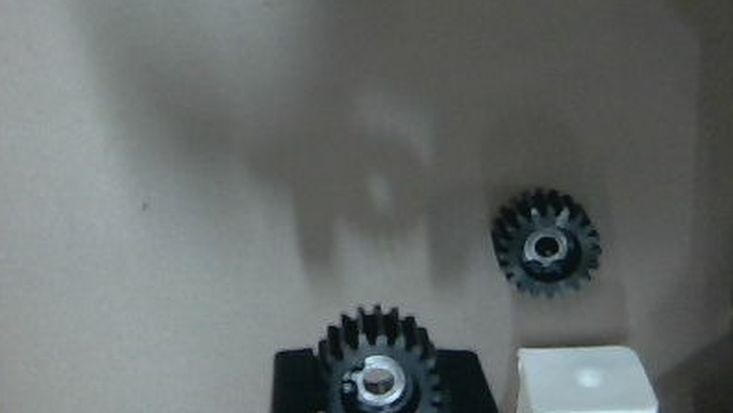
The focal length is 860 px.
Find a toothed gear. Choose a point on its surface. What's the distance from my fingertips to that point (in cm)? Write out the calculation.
Where the fingertips would meet: pixel (375, 404), depth ~ 16.0 cm
Toothed gear: pixel (374, 356), depth ~ 15.2 cm
Forward = object depth - fingertip depth = 15.2 - 16.0 = -0.8 cm
Right of the fingertips ~ -0.1 cm
Down from the fingertips ~ -1.1 cm
Distance = sqrt(forward**2 + right**2 + down**2) = sqrt((-0.8)**2 + (-0.1)**2 + (-1.1)**2) = 1.4 cm
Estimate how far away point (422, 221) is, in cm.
18.9
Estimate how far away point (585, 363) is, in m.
0.189
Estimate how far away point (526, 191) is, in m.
0.186
